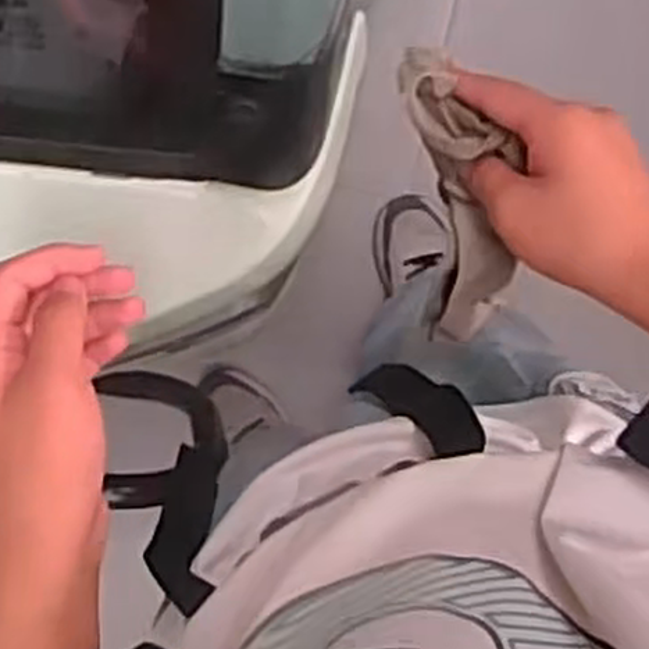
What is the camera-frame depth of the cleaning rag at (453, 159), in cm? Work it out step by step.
Edge pixels: (421, 48), (466, 339)
Physical size parallel to the image plane: about 14.6 cm
Apparent size = sqrt((466 - 421)^2 + (339 - 48)^2) = 294 px
Focal length: about 1090 px
Distance = focal length * physical size / apparent size = 1090 * 14.6 / 294 = 54.1 cm
